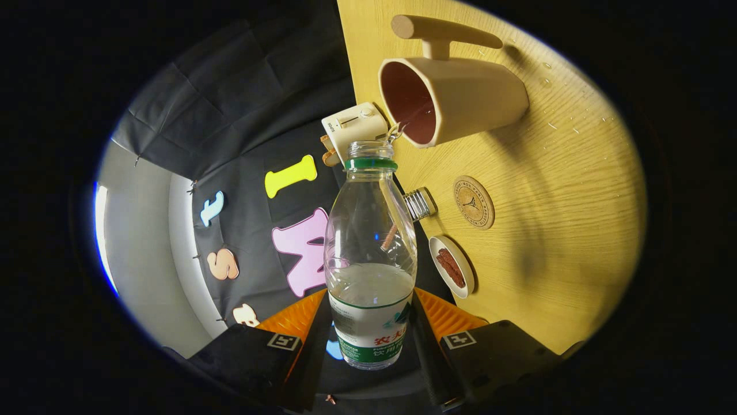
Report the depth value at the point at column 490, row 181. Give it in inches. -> approximately 7.7 inches
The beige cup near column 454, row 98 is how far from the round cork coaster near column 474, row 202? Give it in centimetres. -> approximately 20.2 centimetres
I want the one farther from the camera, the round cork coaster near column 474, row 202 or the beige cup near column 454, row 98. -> the round cork coaster
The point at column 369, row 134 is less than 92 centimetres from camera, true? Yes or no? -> yes
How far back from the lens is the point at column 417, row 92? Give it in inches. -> approximately 5.2 inches
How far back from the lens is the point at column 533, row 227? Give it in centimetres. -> approximately 14.6 centimetres
